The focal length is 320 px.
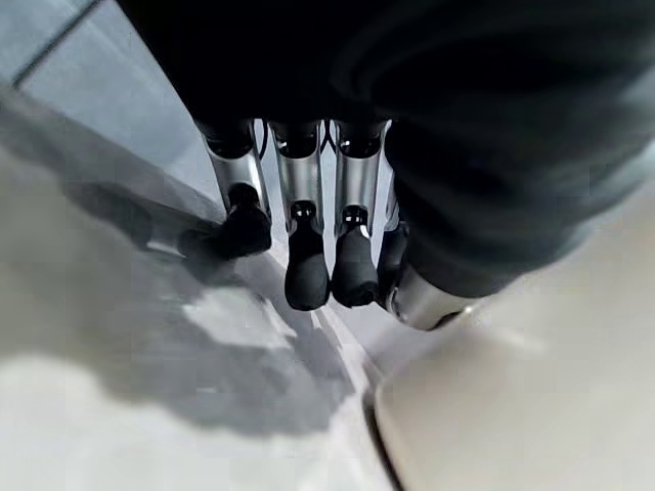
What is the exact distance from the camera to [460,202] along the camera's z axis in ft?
0.195

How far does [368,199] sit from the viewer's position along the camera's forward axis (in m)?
0.134

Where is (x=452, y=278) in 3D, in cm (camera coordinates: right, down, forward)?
(3.1, 0.4, 8.1)

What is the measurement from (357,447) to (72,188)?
0.354 ft

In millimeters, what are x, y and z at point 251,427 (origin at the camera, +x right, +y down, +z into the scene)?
(-16, 32, 63)

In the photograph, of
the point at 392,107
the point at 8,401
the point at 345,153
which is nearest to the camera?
the point at 8,401

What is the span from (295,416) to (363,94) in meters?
0.076

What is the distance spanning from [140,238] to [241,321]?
1.35 inches

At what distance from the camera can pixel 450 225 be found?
0.065 m

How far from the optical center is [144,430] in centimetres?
4.3

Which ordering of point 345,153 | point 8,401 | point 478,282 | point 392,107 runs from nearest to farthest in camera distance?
point 8,401 → point 392,107 → point 478,282 → point 345,153

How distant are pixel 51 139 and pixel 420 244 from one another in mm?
96

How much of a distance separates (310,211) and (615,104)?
112 mm

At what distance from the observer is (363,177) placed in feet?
0.420

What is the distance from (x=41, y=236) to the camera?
0.169 feet

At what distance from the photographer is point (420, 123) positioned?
5.6 centimetres

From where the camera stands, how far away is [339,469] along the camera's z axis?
83 millimetres

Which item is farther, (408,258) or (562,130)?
(408,258)

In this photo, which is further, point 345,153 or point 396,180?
point 345,153

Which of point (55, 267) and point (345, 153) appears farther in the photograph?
point (345, 153)

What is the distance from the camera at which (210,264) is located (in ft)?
0.347

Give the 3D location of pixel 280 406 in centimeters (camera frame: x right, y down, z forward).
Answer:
(-1.3, 3.5, 7.9)

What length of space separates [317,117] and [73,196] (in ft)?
0.189
